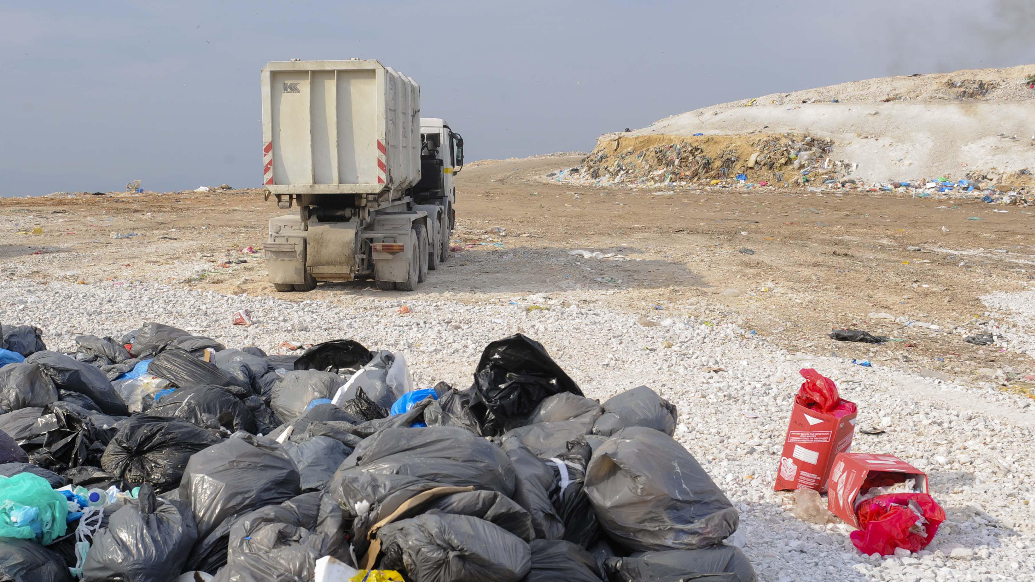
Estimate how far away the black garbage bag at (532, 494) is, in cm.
321.5
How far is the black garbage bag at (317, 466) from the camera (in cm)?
357.4
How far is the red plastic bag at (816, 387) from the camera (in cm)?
448.4
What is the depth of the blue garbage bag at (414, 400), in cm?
479.7
